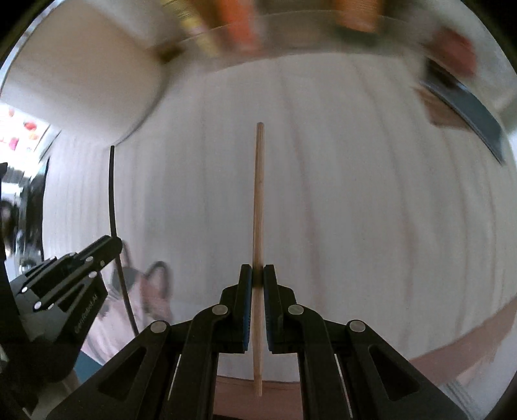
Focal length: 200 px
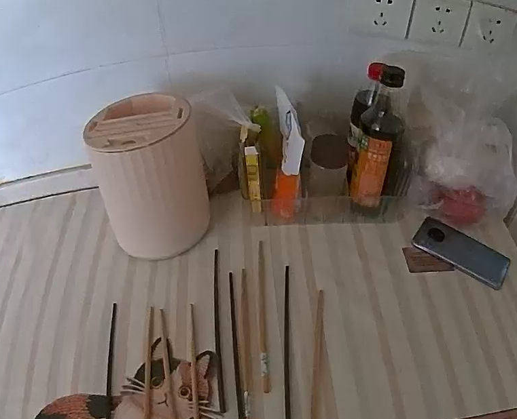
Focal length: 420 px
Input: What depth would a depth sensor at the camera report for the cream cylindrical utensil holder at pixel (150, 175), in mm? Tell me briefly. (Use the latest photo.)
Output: 592mm or so.
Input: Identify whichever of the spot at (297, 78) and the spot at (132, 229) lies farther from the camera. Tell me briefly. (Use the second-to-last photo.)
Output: The spot at (132, 229).
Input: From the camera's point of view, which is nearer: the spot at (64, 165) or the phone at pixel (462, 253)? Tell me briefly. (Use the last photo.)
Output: The phone at pixel (462, 253) is nearer the lens.
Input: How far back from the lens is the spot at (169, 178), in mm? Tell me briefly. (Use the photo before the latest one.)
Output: Roughly 167mm from the viewpoint.
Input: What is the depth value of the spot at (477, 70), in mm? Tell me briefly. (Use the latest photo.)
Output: Somewhere near 698mm.
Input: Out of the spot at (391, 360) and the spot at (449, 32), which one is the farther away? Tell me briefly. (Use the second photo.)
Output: Looks like the spot at (449, 32).
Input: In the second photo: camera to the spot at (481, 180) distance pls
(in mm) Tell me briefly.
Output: Depth: 644mm.
